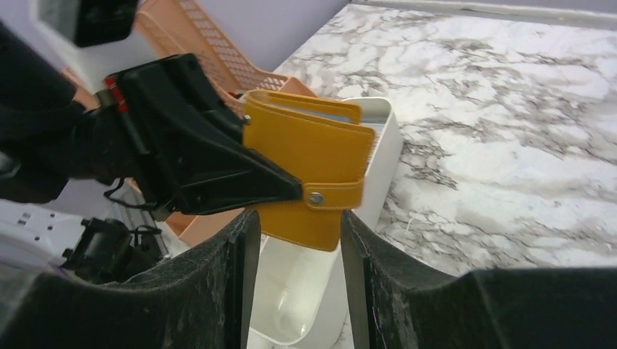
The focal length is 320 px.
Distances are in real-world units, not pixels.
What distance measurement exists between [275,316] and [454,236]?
0.791ft

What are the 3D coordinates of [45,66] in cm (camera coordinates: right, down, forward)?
(-17.5, -7.3, 20.6)

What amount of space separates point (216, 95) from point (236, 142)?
0.042m

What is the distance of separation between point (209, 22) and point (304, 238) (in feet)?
1.754

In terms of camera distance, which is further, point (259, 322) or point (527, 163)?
point (527, 163)

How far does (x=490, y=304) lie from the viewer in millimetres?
32

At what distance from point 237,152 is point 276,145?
25 millimetres

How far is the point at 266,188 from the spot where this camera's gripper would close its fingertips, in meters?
0.065

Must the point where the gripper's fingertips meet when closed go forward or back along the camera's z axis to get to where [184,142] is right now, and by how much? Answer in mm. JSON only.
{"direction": "forward", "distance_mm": 53}

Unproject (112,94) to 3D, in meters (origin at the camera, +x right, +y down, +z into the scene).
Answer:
(-0.115, -0.048, 0.182)

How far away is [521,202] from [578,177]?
0.211 feet

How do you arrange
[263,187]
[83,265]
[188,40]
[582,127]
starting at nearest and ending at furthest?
[263,187] → [582,127] → [83,265] → [188,40]

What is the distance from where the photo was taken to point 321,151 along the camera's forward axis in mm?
194

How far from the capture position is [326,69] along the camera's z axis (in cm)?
68.9

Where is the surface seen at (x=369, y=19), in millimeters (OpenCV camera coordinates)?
(139, -365, 731)

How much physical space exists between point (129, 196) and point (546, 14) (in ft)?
2.938

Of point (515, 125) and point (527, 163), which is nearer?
point (527, 163)

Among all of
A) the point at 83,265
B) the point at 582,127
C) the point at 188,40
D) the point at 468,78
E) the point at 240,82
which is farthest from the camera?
the point at 240,82

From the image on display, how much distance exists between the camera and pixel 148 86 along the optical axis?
0.601 feet

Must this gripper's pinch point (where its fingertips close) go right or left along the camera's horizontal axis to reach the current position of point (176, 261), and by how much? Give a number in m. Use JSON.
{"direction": "left", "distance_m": 0.032}

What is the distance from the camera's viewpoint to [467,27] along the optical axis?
22.57 inches

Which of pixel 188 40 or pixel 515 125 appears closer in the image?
pixel 515 125

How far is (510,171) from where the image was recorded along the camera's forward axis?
0.386 m

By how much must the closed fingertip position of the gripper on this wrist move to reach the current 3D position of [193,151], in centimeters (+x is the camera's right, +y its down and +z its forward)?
(-7.1, -3.5, 5.6)

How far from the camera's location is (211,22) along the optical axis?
1.941 ft

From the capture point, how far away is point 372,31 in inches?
27.38

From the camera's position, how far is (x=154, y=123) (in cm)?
19.1
